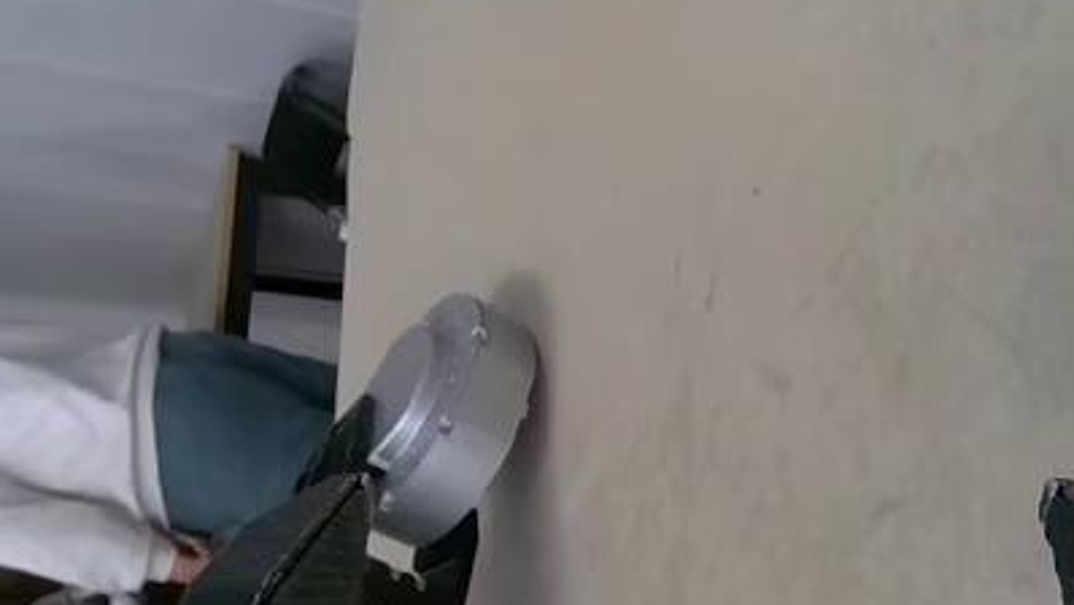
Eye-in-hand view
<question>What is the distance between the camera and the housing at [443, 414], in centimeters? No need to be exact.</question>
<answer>35 centimeters</answer>
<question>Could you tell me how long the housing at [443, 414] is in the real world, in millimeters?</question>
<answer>86 millimeters</answer>
